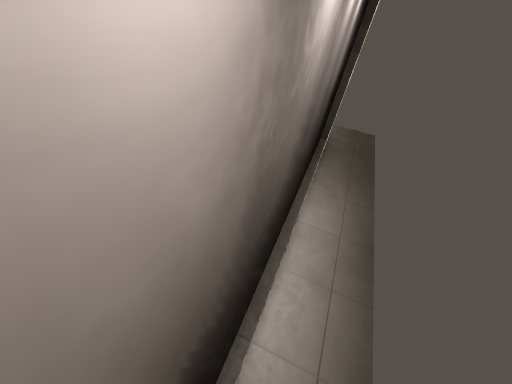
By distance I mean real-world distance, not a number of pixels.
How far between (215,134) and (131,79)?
0.272 ft

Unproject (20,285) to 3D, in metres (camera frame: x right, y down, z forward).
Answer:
(-0.082, 0.032, 0.076)

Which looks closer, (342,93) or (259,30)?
(259,30)

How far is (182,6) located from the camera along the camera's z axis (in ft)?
0.32

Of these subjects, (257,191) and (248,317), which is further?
(248,317)

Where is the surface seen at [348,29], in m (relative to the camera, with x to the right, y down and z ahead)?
(0.410, -0.721, 0.967)

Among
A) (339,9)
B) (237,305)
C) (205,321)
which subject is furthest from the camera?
(237,305)

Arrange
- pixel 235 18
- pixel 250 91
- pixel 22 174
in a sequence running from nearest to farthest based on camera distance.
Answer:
pixel 22 174
pixel 235 18
pixel 250 91

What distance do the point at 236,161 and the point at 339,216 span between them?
5.793 feet

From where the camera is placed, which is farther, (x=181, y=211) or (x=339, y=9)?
(x=339, y=9)

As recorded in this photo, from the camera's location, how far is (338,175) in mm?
2255

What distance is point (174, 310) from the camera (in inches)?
8.51

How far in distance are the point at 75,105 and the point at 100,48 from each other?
2.1 cm

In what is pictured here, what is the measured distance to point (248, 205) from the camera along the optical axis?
35.6cm

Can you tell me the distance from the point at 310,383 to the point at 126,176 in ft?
4.33

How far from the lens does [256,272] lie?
36.70 inches

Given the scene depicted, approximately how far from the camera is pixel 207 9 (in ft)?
0.37

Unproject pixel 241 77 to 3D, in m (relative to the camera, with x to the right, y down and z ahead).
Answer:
(-0.012, -0.092, 0.175)

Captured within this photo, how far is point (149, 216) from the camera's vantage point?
128 mm

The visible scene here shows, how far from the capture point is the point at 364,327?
121.9 centimetres

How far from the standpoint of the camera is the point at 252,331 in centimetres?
114.2

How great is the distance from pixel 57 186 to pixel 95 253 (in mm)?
40

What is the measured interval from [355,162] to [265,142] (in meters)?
2.45
